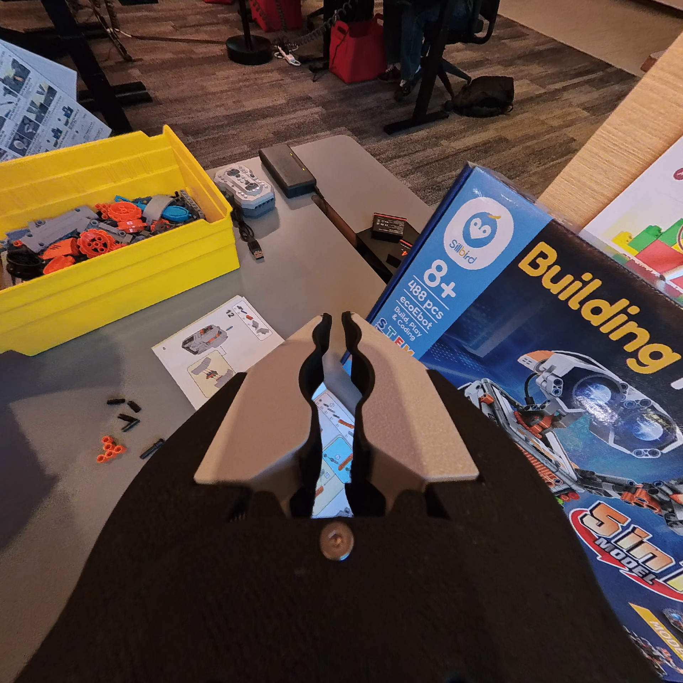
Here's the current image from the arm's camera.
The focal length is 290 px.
Estimate the camera's range to point 540,59.
A) 1.45 m
B) 5.77 m
C) 2.89 m
D) 0.73 m
Answer: C)
Guess how far point 214,89 is from the lens.
A) 1.42 m
B) 2.13 m
Answer: B)
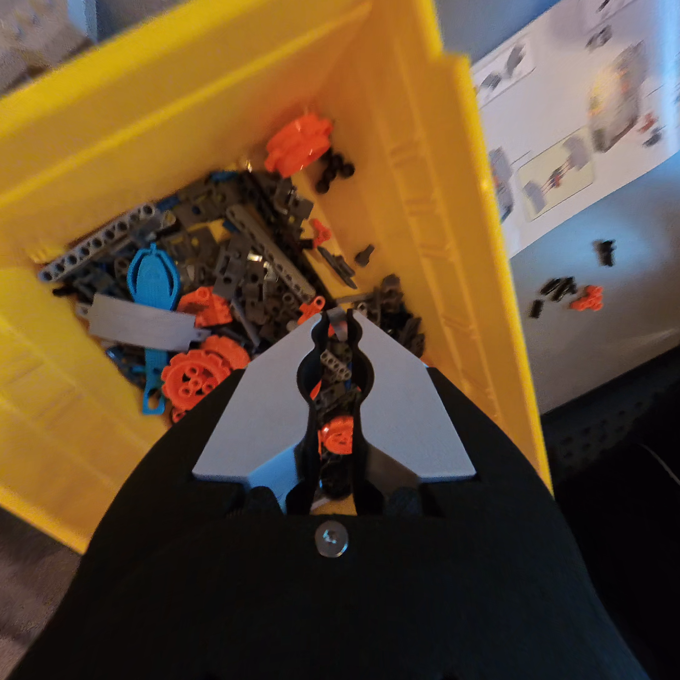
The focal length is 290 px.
Estimate the camera's range to point 554,198.
A) 0.22 m
B) 0.31 m
Answer: A)
Guess how far point 127,116 is from the lens.
A) 0.09 m
B) 0.05 m
Answer: A)
